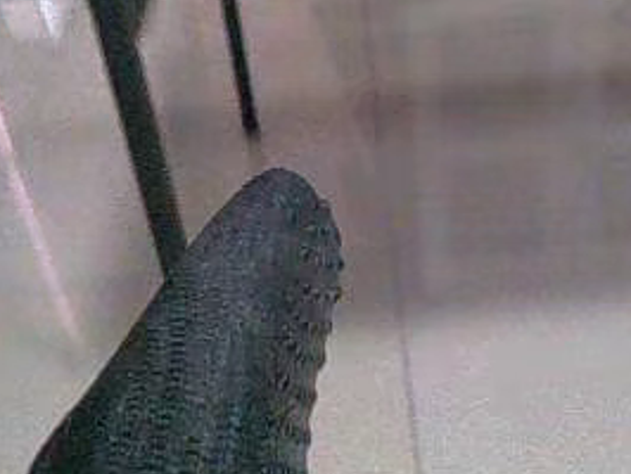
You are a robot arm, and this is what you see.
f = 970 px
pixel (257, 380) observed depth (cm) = 7.1
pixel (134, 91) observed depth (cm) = 80.7
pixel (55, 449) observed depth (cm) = 6.7
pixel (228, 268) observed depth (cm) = 7.9
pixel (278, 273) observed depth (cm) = 8.1
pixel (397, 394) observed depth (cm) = 99.0
